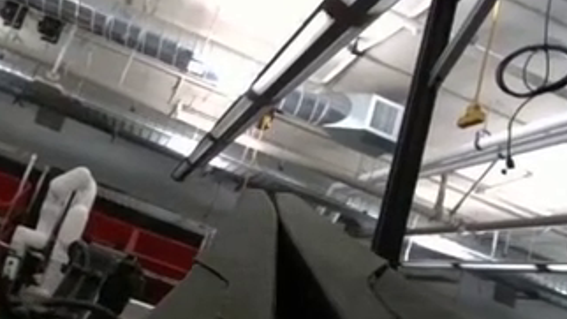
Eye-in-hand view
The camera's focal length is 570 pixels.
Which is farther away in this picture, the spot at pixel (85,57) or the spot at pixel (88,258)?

spot at pixel (85,57)

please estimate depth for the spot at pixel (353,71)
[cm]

395

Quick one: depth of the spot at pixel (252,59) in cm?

395

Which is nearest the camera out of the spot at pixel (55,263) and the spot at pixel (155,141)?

spot at pixel (55,263)

